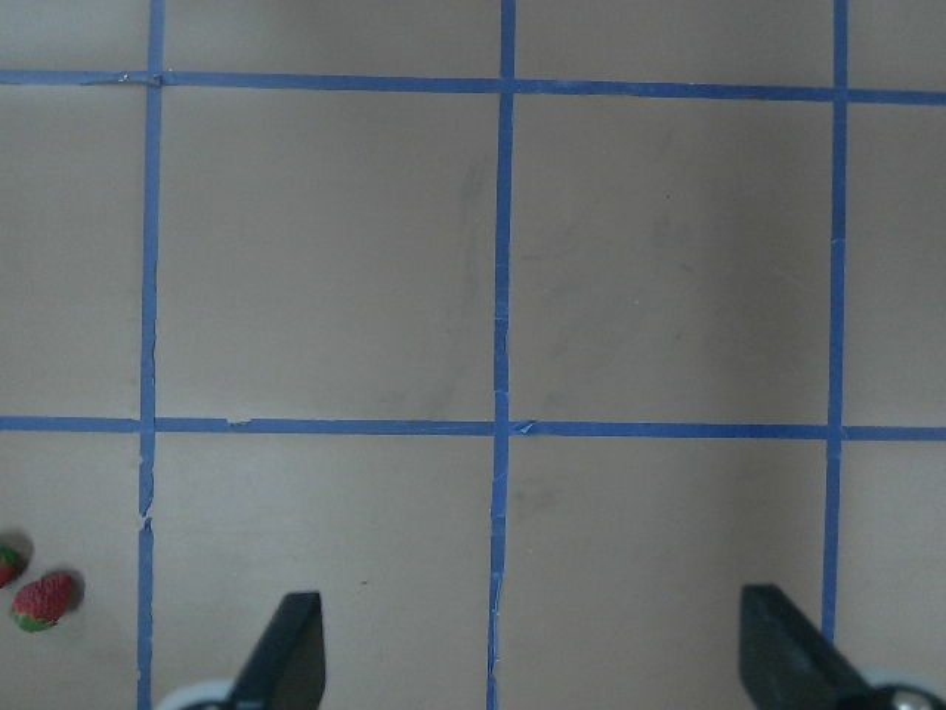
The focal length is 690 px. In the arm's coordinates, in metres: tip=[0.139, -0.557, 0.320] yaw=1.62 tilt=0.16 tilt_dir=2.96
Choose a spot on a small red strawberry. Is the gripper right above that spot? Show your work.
Small red strawberry: pixel (40, 602)
Where the gripper would land: (482, 461)
Error right in the picture ≈ -0.292 m
Error up in the picture ≈ -0.084 m
Picture right, in the arm's axes = (cos(yaw), sin(yaw)) = (cos(1.62), sin(1.62)) = (-0.049, 0.999)
Picture up, in the arm's axes = (-sin(yaw), cos(yaw)) = (-0.999, -0.049)
Move = error right × picture right + error up × picture up = -0.292 × (-0.049, 0.999) + (-0.084) × (-0.999, -0.049) = (0.098, -0.288) m
New position = tip + move = (0.139, -0.557) + (0.098, -0.288) = (0.237, -0.845) m
Distance to move = √(0.098² + (-0.288)²) = 0.304 m
Lined up (within 0.02 m)? 0.304 ≥ 0.02, so no
